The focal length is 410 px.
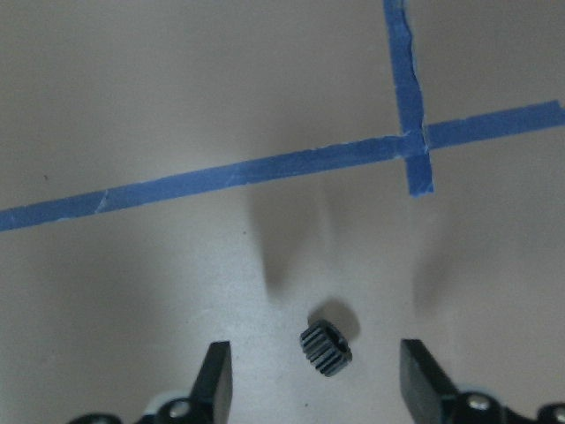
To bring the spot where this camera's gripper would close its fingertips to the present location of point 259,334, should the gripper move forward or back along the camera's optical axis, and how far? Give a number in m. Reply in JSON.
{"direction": "forward", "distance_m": 0.030}

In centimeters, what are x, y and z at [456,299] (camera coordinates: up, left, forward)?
(-3.8, -7.4, 17.6)

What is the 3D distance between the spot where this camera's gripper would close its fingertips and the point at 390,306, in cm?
4.3

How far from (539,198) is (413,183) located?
5.0cm

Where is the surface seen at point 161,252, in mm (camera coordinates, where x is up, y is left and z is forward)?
(-19, 56, 189)

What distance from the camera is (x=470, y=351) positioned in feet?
0.587

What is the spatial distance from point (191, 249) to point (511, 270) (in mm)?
138

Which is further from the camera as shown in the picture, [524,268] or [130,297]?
[130,297]

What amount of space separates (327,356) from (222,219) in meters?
0.074

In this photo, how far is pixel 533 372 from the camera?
0.177 metres

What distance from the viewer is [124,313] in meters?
0.197

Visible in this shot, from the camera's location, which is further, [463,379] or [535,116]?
[463,379]

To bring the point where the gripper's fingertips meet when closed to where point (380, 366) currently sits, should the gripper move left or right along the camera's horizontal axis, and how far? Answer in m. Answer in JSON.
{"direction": "right", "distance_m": 0.032}

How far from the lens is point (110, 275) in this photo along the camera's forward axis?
195 millimetres

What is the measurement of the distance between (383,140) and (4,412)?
0.784ft

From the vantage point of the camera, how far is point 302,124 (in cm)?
17.1

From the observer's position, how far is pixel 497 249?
0.557 feet

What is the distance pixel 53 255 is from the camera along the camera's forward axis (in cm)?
19.7

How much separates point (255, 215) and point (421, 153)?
7.4cm

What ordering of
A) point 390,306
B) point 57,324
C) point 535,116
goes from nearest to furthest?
1. point 535,116
2. point 390,306
3. point 57,324

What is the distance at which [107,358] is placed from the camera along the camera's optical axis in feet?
0.666

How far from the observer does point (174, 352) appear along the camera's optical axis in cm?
19.8

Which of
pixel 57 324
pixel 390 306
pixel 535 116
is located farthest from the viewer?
pixel 57 324

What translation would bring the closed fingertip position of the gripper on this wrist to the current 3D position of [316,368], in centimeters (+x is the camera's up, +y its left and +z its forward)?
(-0.9, -0.2, 1.4)

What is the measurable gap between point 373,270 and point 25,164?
16.7cm

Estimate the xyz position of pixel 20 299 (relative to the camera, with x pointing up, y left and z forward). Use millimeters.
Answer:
(-44, 131, 204)
